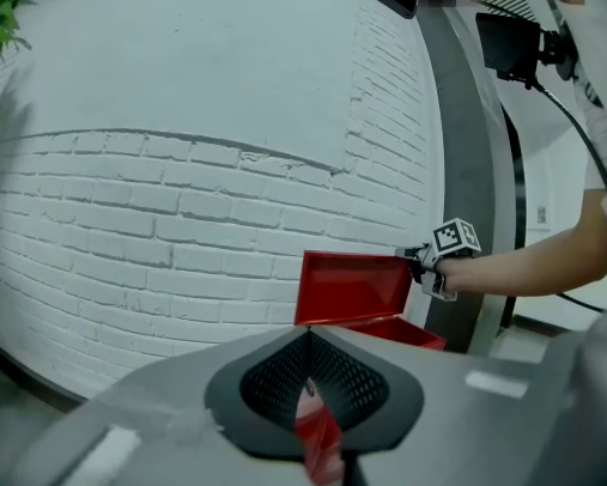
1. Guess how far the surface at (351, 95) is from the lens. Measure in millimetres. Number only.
456
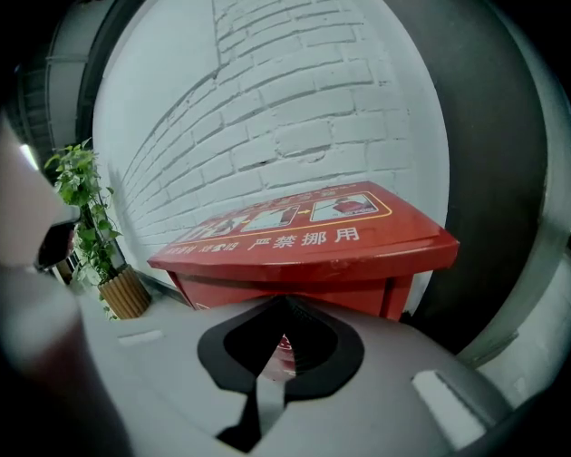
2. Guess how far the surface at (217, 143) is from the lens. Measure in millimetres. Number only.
309
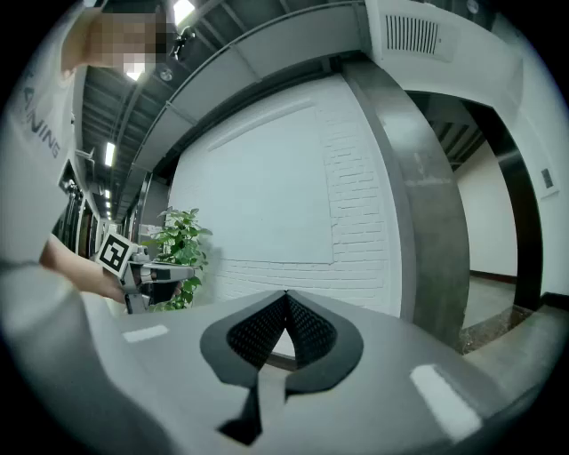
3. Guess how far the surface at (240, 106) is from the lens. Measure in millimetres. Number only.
1665
